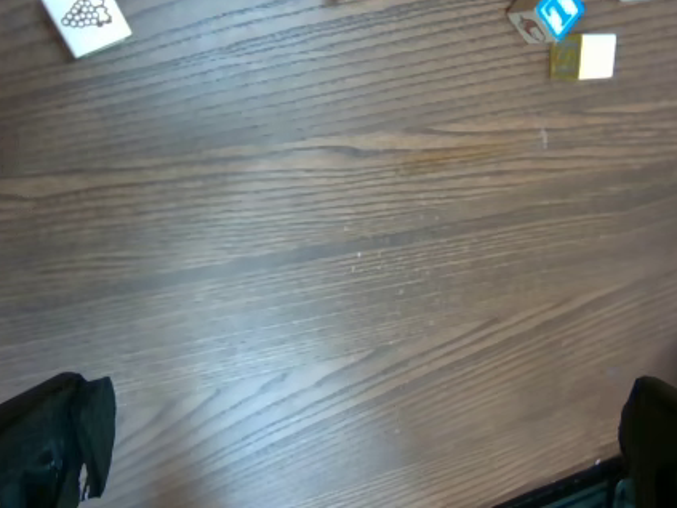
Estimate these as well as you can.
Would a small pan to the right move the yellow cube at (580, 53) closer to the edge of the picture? No.
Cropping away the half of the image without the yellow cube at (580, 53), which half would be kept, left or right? Right.
